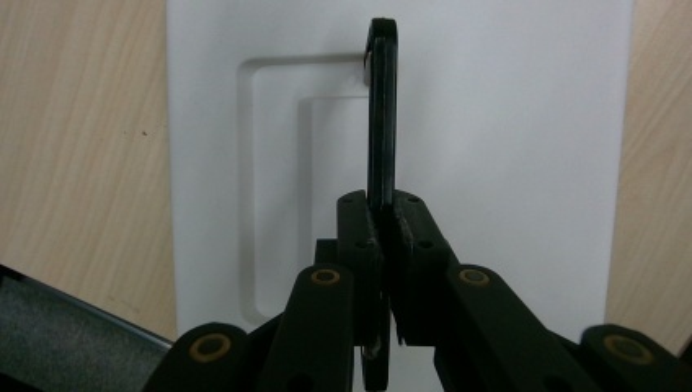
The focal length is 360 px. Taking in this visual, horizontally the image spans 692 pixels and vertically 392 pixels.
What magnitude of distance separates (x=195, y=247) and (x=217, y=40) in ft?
0.365

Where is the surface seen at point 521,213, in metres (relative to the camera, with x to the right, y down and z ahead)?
(0.088, 0.008, 0.177)

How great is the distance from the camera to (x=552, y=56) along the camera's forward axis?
0.165 meters

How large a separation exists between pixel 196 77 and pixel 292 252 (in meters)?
0.104

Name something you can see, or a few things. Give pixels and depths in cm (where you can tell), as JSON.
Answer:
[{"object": "lid", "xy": [505, 147], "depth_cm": 17.0}, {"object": "upright handle", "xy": [379, 123]}]

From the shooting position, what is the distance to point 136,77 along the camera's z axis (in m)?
0.189

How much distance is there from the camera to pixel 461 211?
0.174 metres

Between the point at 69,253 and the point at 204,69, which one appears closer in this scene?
the point at 204,69

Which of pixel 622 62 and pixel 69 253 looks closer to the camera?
pixel 622 62

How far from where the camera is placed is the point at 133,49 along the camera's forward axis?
186mm

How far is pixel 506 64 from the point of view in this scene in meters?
0.164

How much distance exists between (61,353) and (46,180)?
3.614ft

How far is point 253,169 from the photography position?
7.33 inches

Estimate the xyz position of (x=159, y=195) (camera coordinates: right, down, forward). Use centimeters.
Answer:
(-10.6, -0.1, 19.9)

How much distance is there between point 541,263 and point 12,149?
0.981 ft

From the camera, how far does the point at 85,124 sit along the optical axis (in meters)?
0.195

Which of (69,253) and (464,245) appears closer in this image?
(464,245)

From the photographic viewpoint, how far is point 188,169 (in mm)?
193
